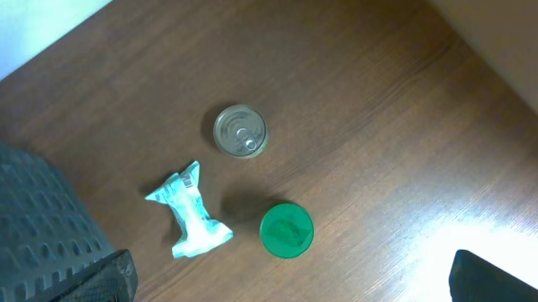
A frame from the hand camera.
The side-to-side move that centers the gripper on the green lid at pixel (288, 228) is 9 millimeters left.
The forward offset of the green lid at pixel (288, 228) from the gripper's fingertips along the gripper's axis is 228 millimeters.
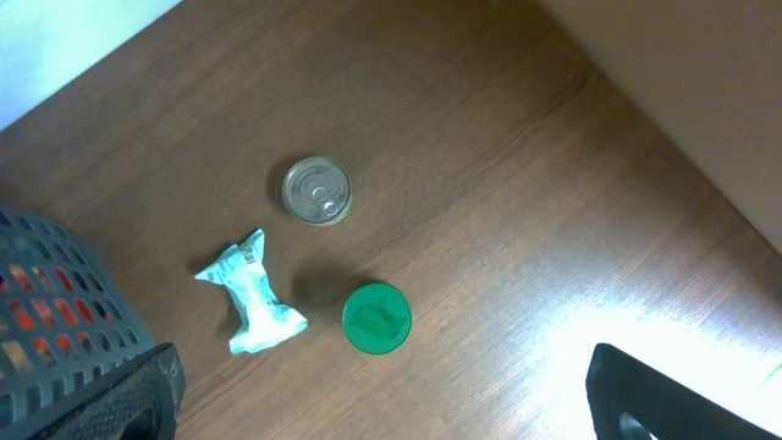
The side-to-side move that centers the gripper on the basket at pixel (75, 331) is 265 millimeters left.
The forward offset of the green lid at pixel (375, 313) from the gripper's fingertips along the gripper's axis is 229 millimeters.
